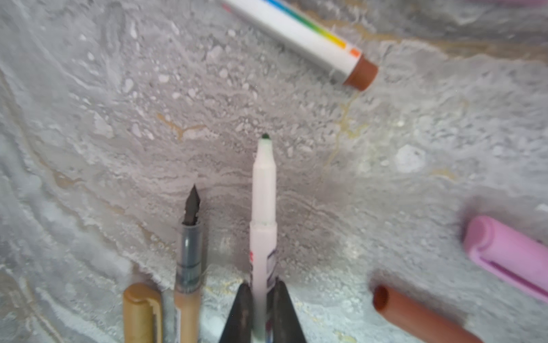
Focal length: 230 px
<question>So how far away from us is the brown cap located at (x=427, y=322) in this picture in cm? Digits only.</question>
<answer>9.7</answer>
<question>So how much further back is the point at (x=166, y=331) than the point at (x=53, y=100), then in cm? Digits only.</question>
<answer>2.7</answer>
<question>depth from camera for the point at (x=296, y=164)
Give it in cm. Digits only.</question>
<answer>9.3</answer>
